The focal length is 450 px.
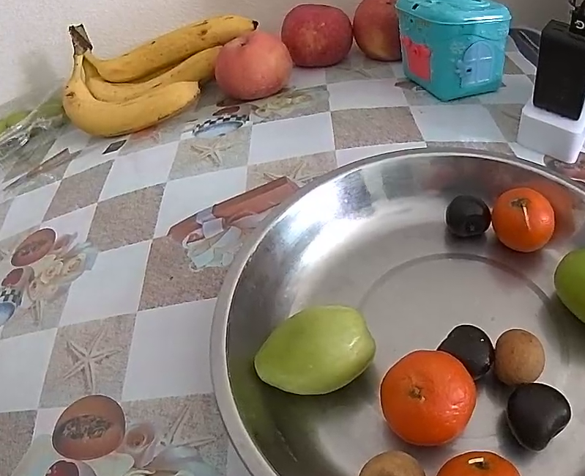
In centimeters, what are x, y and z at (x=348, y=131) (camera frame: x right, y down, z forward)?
(4.2, -8.5, 34.5)

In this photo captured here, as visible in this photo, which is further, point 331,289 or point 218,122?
point 218,122

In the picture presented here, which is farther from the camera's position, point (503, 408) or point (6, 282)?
point (6, 282)

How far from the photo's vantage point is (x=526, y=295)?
0.705 feet

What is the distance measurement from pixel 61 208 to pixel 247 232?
0.201 m

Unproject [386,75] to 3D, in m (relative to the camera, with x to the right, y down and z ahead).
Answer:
(0.086, -0.163, 0.416)

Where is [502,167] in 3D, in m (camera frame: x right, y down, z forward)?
(0.122, -0.048, 0.248)

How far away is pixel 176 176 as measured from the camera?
350 mm

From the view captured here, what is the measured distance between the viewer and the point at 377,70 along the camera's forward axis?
42.8 centimetres

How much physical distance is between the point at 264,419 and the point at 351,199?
138 mm

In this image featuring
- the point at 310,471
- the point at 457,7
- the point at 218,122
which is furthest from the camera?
the point at 218,122

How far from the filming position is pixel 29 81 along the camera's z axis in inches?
20.77

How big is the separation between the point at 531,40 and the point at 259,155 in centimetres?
35.3

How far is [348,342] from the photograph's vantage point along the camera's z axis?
183 mm

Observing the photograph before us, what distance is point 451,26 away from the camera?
1.020 feet

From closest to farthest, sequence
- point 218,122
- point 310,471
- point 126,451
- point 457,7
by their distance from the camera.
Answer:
point 310,471, point 126,451, point 457,7, point 218,122

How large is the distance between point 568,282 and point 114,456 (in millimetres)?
247

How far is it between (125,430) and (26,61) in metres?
0.541

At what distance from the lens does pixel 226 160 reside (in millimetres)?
350

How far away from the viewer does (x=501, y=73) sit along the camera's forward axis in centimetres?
35.7

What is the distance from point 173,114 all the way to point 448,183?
293 mm

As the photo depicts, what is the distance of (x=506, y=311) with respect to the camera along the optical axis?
211 millimetres

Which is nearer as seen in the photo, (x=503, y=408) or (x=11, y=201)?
(x=503, y=408)
